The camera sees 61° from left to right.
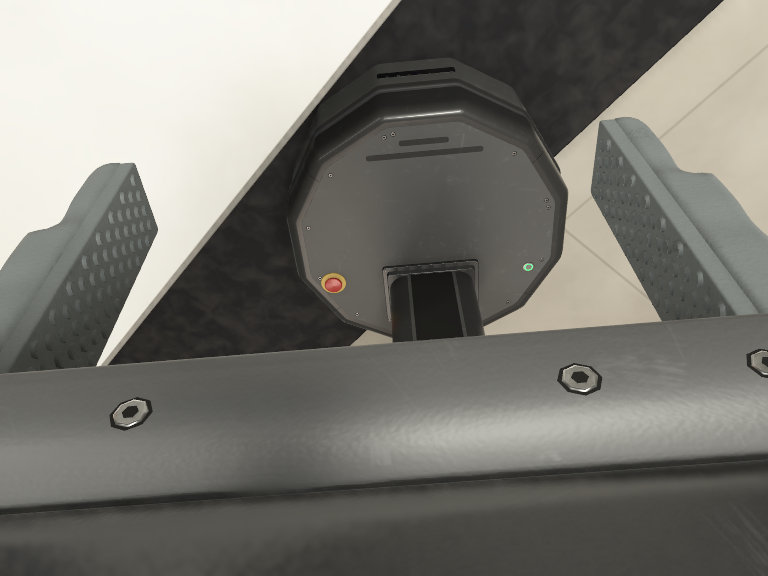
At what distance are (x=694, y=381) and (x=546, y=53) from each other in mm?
1296

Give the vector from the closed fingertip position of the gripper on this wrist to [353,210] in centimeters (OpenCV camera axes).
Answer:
(-5.0, -11.0, 98.9)

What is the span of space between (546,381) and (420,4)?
1236 mm

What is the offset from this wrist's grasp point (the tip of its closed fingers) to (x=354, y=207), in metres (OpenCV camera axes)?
(-0.048, -0.115, 0.986)

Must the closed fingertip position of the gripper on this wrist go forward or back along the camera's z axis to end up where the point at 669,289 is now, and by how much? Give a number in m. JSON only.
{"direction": "back", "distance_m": 0.043}

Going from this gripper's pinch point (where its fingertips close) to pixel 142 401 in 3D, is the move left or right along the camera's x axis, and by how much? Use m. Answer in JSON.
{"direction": "left", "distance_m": 0.024}

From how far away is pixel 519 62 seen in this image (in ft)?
4.129

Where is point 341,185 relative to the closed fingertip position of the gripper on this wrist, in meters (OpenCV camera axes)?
(-0.069, -0.149, 0.958)

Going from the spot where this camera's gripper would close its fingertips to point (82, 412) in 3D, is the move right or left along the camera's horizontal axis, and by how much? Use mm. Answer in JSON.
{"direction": "left", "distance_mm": 31}

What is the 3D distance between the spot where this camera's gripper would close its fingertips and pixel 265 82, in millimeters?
370

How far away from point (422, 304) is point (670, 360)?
107.3 cm

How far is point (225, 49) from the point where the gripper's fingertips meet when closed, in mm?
371

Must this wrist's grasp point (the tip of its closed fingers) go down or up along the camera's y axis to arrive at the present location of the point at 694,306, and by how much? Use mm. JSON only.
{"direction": "down", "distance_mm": 31}

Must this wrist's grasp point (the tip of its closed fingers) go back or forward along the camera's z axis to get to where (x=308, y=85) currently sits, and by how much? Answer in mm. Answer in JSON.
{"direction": "forward", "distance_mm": 338}

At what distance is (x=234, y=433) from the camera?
70mm

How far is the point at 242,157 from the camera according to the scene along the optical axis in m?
0.535

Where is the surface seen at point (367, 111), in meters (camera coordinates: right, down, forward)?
(-0.027, -0.292, 1.077)

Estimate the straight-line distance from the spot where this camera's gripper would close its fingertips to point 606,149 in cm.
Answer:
5.6

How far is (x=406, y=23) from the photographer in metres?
1.208

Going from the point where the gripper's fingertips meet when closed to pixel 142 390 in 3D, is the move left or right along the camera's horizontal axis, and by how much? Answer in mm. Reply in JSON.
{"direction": "left", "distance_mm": 24}
